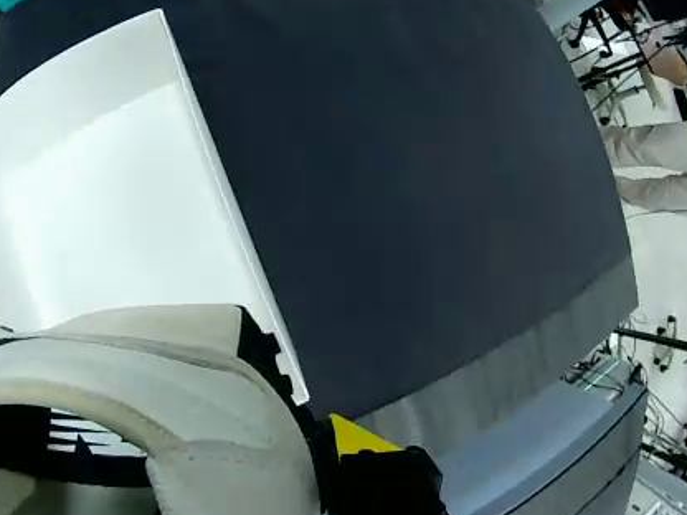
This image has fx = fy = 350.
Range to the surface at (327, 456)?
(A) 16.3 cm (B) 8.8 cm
B
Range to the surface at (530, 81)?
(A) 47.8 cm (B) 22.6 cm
A
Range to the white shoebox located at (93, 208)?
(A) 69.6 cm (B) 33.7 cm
B
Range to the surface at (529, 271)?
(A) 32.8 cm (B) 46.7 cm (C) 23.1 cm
B
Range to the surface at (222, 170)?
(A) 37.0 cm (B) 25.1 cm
A
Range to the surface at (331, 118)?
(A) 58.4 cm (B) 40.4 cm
B
